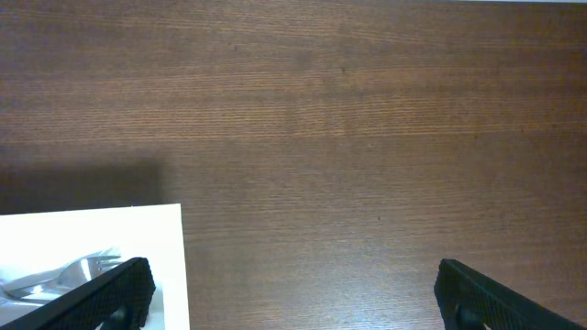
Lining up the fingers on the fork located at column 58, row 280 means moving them 211 mm left and 136 mm down.
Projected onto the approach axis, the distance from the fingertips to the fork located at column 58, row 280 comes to 125 mm.
